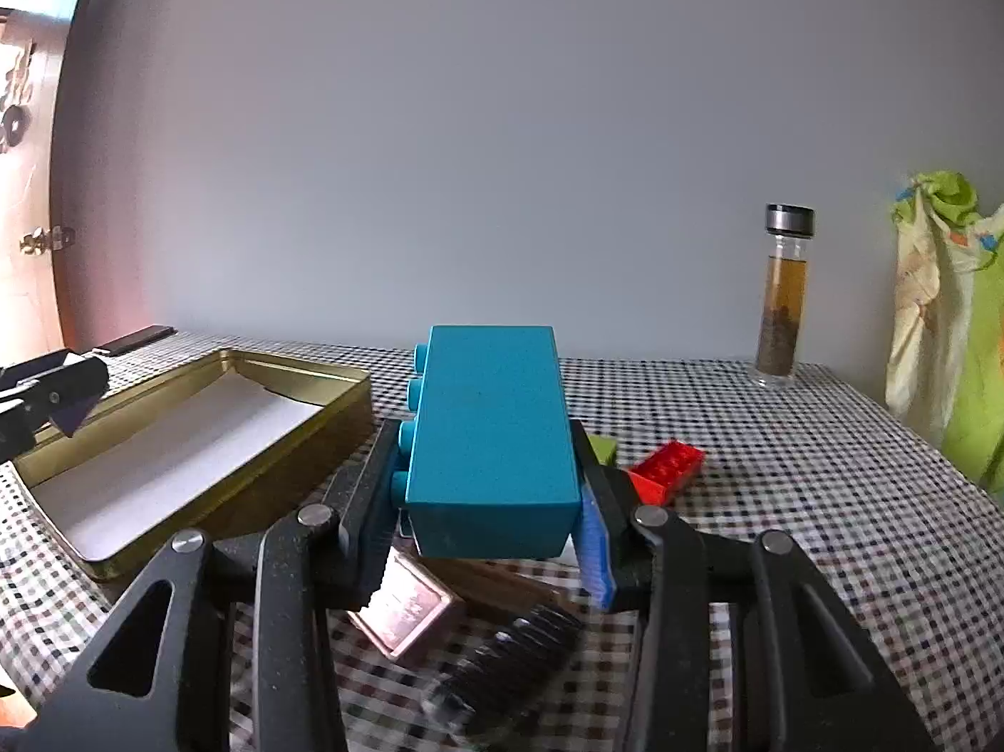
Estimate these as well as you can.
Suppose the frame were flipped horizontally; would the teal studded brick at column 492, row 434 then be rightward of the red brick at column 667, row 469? Yes
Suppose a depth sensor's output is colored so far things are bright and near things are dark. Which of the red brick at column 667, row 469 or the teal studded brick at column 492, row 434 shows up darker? The teal studded brick
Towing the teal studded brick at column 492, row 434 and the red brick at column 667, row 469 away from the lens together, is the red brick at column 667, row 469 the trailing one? No
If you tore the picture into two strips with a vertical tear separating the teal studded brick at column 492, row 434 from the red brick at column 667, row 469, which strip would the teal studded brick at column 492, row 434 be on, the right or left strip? Left
